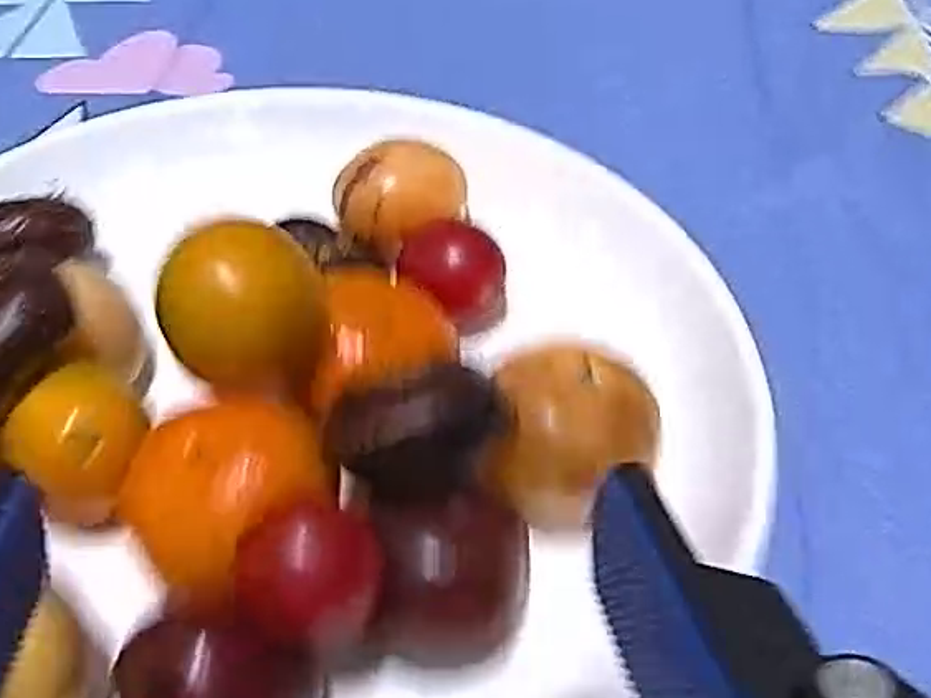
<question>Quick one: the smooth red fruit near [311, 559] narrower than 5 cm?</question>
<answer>yes</answer>
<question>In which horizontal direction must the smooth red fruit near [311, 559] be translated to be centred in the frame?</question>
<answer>right</answer>
